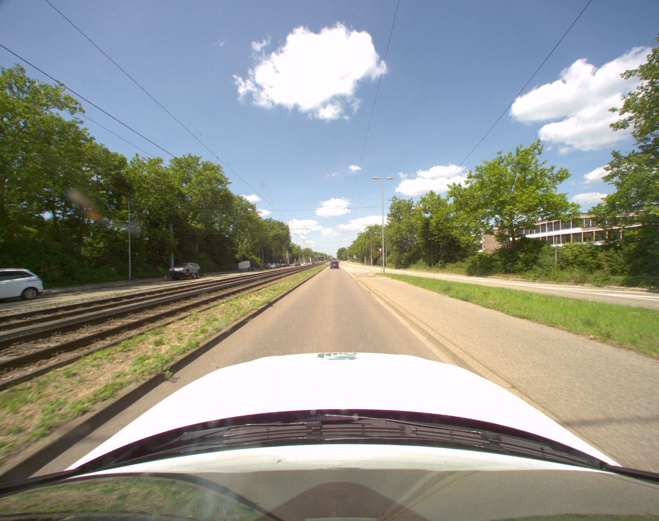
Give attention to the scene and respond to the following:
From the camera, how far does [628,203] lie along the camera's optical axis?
15996 mm

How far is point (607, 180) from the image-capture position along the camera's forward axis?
1643 cm

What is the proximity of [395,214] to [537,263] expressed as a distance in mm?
27207

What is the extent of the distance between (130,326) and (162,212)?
96.0 feet

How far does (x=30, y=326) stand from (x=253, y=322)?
517 cm

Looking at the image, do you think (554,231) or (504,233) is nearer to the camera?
(504,233)

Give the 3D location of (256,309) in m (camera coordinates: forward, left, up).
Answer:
(7.13, 2.25, -1.44)

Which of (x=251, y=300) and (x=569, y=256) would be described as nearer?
(x=251, y=300)

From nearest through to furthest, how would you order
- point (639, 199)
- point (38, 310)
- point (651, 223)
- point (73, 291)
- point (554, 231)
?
point (38, 310) < point (639, 199) < point (651, 223) < point (73, 291) < point (554, 231)

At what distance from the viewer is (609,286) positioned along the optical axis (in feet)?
49.6

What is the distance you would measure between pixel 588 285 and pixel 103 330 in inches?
951

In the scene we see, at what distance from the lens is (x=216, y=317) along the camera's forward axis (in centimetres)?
579

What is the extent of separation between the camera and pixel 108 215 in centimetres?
2120

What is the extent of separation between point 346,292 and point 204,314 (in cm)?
666

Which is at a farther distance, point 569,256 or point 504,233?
point 504,233

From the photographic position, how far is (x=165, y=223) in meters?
31.6

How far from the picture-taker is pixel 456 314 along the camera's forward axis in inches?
230

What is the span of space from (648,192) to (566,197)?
338 inches

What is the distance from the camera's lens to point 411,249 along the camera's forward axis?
4623cm

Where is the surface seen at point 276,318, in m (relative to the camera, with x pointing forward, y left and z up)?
(6.61, 1.54, -1.58)

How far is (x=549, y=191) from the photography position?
19838mm

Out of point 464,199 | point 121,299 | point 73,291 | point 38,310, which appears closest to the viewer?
point 38,310

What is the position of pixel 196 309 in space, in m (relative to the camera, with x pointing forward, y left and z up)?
(8.10, 4.51, -1.63)
